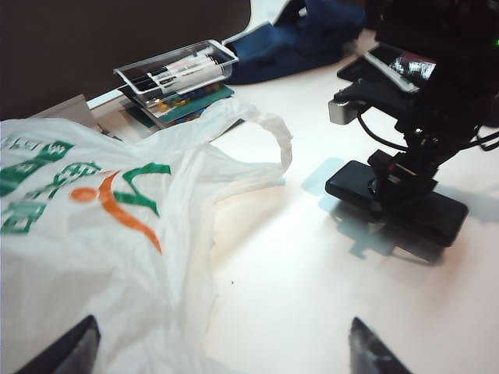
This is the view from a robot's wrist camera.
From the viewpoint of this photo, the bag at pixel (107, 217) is 25.0 cm away.
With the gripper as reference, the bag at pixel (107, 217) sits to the left.
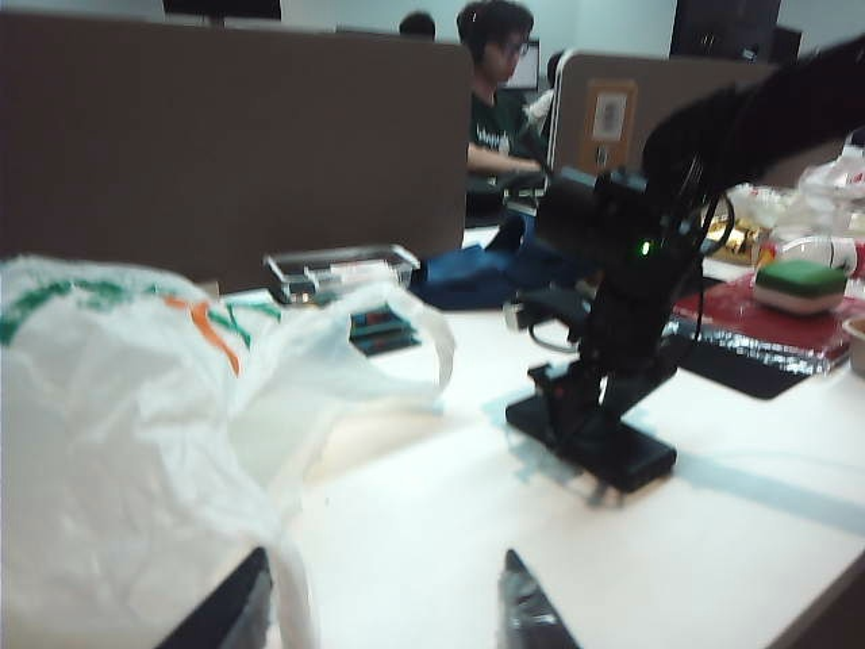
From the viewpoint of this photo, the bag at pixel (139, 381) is 33.8 cm away.
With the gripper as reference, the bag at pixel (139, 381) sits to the left.
